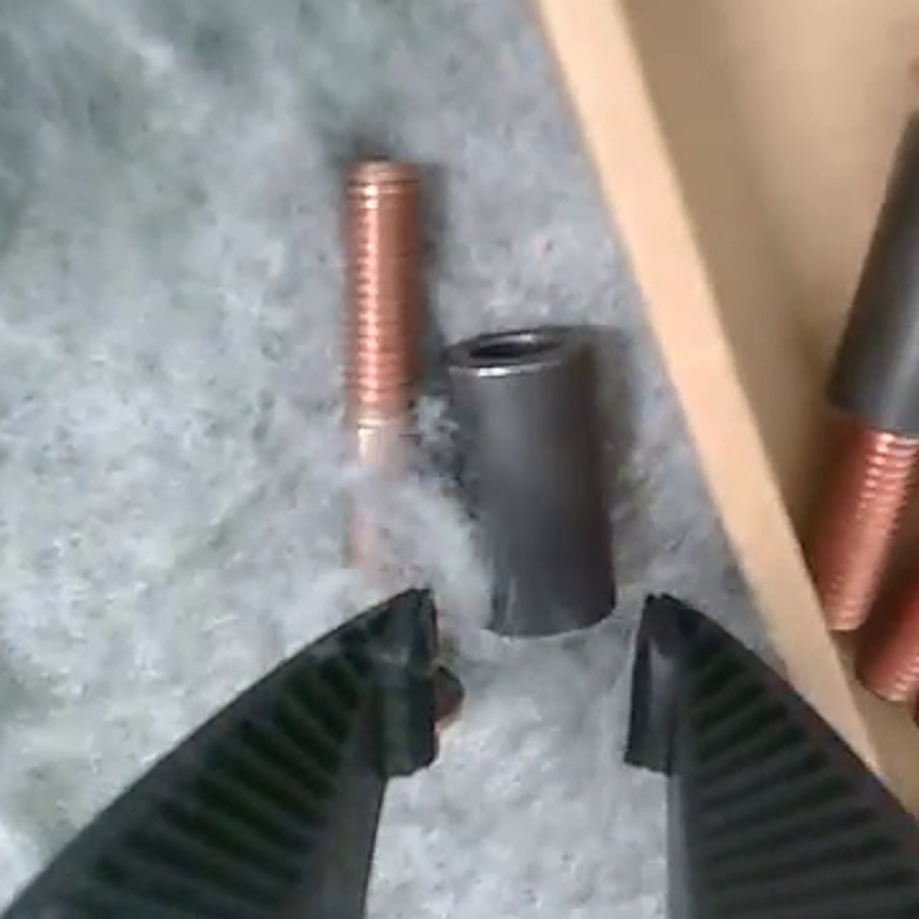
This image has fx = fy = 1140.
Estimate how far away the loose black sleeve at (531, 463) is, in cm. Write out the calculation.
True size ≈ 3.7 cm
Endpoints: (519, 332), (547, 635)
Size in pixels = √((547 − 519)² + (635 − 332)²) = 304 px
Distance = focal length × true size / size in pixels = 1140 × 3.7 / 304 = 13.9 cm
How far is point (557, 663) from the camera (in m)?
0.16
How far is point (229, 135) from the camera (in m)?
0.14
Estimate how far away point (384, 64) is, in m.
0.14
